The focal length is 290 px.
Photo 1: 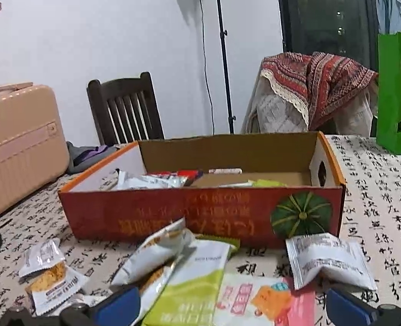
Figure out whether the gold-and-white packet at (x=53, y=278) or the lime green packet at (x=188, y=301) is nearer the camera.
the lime green packet
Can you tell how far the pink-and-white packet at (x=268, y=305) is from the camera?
0.195 m
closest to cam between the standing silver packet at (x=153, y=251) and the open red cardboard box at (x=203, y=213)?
the standing silver packet
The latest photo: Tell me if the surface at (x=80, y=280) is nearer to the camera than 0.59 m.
yes
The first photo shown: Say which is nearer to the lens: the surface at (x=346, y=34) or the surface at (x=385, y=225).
the surface at (x=385, y=225)
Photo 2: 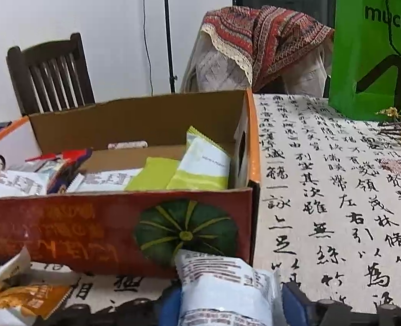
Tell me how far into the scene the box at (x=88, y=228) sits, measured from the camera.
0.159 m
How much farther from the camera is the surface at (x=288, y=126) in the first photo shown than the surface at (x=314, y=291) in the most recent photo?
0.960 m
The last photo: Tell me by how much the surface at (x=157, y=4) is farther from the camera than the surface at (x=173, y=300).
1.438 m
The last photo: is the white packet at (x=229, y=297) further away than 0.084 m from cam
yes
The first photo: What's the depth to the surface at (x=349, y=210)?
0.320 m
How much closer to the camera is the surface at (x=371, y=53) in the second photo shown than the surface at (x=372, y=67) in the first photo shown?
1.285 m
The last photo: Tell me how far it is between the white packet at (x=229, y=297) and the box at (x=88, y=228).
0.096 m
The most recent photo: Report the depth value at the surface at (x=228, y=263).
0.129 m
